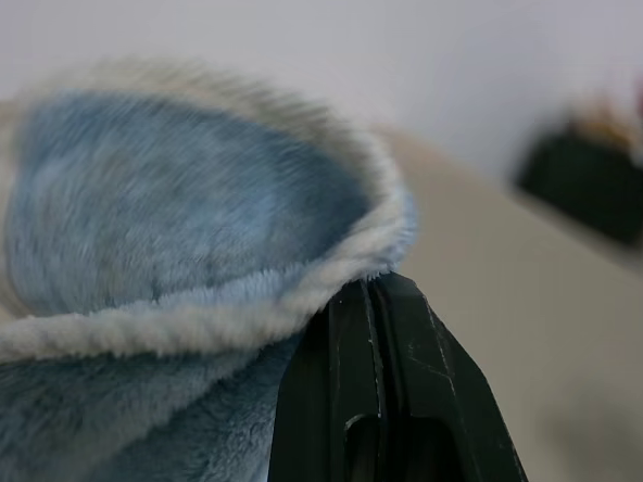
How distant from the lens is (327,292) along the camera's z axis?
0.075m

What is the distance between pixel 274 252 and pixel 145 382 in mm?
47

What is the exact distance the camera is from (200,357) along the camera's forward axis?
7.6cm

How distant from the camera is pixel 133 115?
10.5 cm

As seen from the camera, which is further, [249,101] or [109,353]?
[249,101]

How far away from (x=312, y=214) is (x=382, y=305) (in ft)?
0.132

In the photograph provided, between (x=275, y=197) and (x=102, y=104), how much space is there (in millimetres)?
47

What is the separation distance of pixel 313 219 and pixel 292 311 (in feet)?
0.125

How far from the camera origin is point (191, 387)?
7.8cm

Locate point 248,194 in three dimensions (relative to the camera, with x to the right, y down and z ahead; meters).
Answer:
(-0.019, -0.012, 0.111)

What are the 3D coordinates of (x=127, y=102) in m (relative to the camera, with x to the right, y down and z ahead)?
(-0.047, -0.034, 0.105)

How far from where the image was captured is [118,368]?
0.075 m

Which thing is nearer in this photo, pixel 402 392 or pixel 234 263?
pixel 402 392

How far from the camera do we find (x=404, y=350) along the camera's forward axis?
66 millimetres

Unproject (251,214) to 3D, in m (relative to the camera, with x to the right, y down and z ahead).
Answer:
(-0.018, -0.007, 0.113)

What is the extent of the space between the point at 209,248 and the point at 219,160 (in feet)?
0.076

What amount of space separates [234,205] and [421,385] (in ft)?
0.232

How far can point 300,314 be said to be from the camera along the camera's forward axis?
0.073 metres

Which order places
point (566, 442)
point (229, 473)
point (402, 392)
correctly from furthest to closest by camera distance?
point (566, 442) > point (229, 473) > point (402, 392)

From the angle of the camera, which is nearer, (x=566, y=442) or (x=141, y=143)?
(x=141, y=143)

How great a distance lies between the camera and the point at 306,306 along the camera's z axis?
0.240 ft

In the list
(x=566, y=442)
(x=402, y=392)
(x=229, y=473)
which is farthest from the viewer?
(x=566, y=442)

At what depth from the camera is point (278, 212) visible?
4.38 inches
